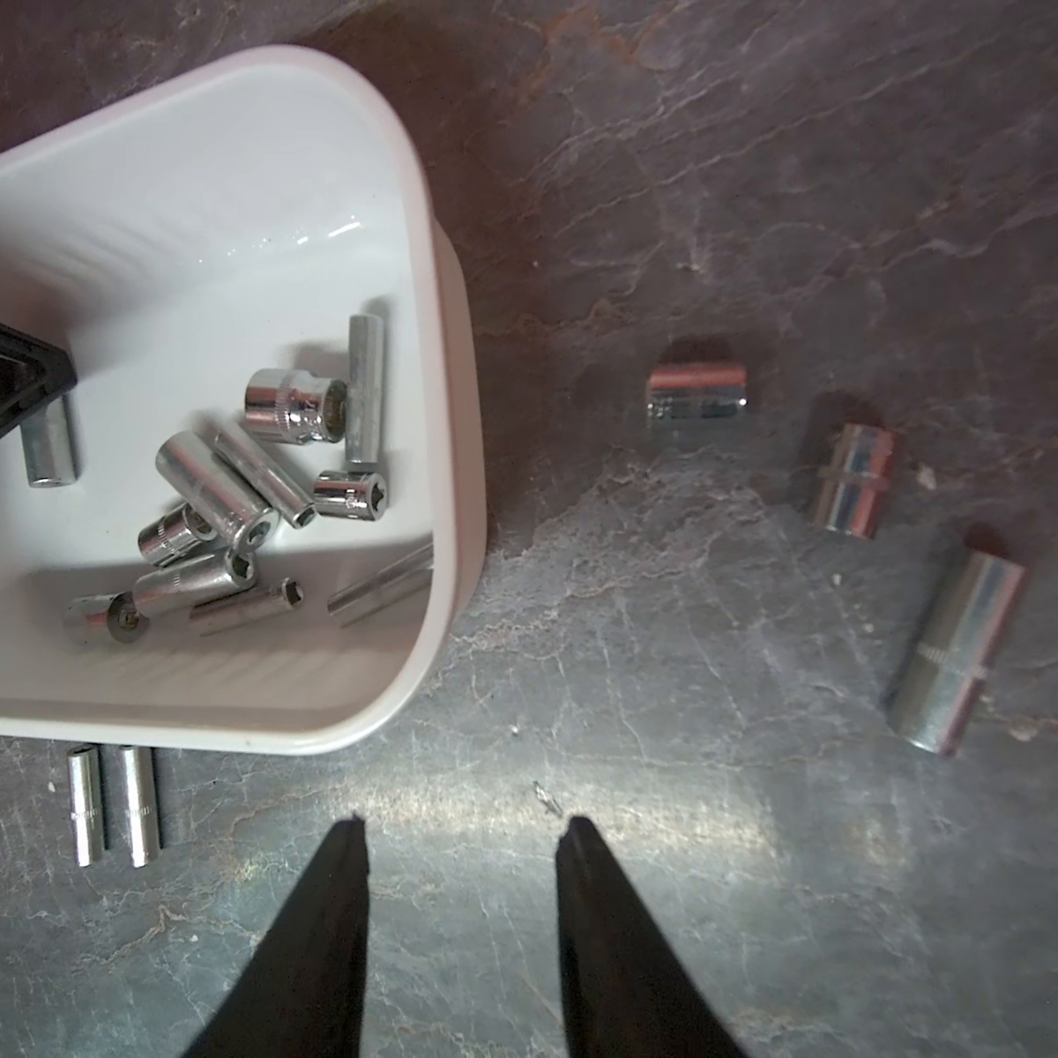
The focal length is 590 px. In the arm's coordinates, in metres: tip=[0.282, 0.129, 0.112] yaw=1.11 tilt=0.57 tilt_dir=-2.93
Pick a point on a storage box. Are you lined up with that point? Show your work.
Storage box: at (184, 210)
Going straight down, the gripper lands at: (576, 680)
Offset right in the picture ≈ -0.123 m
Offset up in the picture ≈ 0.142 m
Picture right, in the arm's axes = (cos(yaw), sin(yaw)) = (cos(1.11), sin(1.11)) = (0.445, 0.896)
Picture up, in the arm's axes = (-sin(yaw), cos(yaw)) = (-0.896, 0.445)
Move = offset right · picture right + offset up · picture up = -0.123 · (0.445, 0.896) + 0.142 · (-0.896, 0.445) = (-0.182, -0.047) m
Goal = tip + move = (0.282, 0.129) + (-0.182, -0.047) = (0.100, 0.082) m
Length of the move = √((-0.182)² + (-0.047)²) = 0.188 m
Lined up (within 0.02 m)? 0.188 ≥ 0.02, so no
